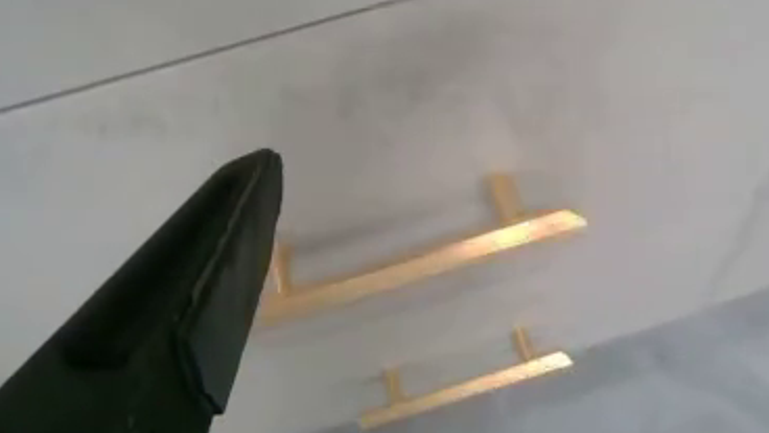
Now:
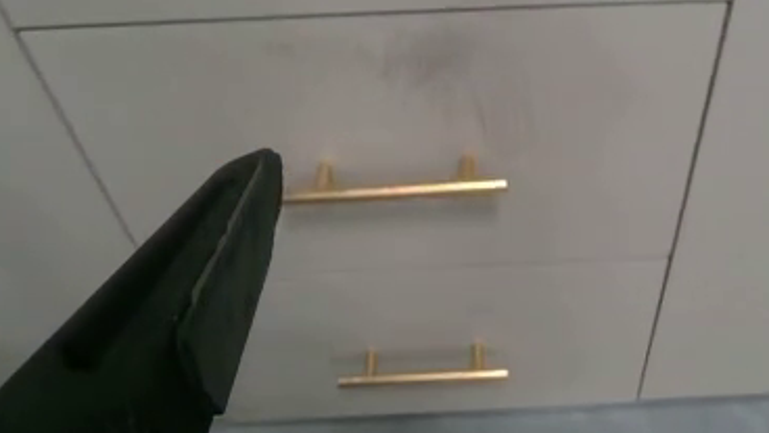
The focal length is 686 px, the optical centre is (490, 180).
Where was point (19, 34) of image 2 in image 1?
out of view
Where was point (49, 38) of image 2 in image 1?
out of view
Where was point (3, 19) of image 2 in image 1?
out of view
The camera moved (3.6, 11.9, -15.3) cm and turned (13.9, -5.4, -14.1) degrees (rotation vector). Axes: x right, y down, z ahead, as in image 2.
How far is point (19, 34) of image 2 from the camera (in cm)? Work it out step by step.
Match in image 1: out of view, so can't triangulate
Depth by eye ≈ 39.4 cm
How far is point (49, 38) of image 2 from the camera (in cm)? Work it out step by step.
Match in image 1: out of view, so can't triangulate
Depth by eye ≈ 39.6 cm
